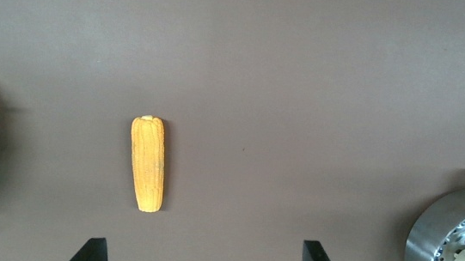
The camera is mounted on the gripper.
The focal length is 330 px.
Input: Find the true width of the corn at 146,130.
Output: around 1.9 in
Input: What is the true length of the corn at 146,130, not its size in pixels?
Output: around 6.1 in
